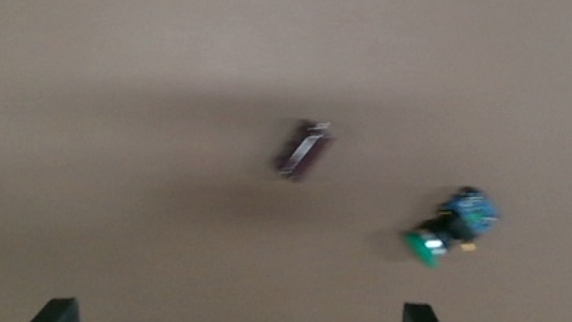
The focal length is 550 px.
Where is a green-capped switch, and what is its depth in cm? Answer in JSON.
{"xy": [449, 223], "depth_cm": 49.6}
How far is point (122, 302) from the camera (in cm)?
50.2
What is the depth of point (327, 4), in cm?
48.7
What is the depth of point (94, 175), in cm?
49.0
